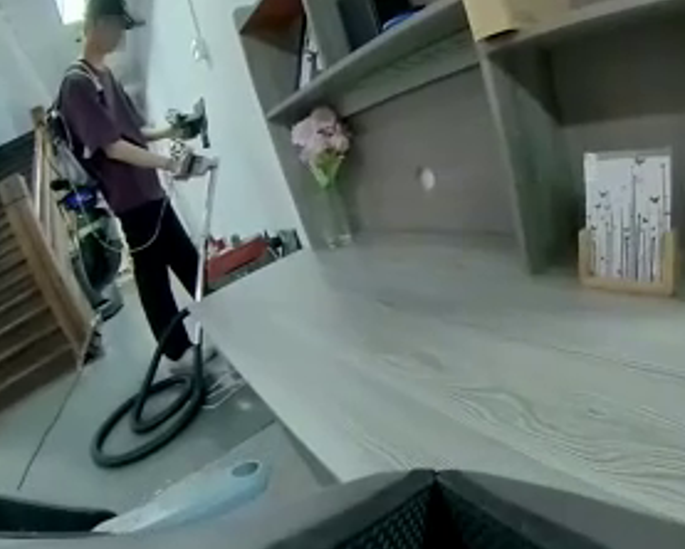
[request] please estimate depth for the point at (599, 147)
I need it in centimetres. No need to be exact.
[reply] The point at (599, 147) sits about 39 centimetres away.
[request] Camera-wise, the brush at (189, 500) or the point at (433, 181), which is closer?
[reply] The brush at (189, 500) is closer to the camera.
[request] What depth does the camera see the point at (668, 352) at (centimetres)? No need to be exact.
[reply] Maybe 21 centimetres.
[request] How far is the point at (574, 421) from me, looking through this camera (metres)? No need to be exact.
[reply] Estimated at 0.20 metres.
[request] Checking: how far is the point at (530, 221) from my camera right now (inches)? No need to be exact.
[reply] The depth is 16 inches.
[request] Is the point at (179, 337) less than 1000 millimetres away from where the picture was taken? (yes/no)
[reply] no
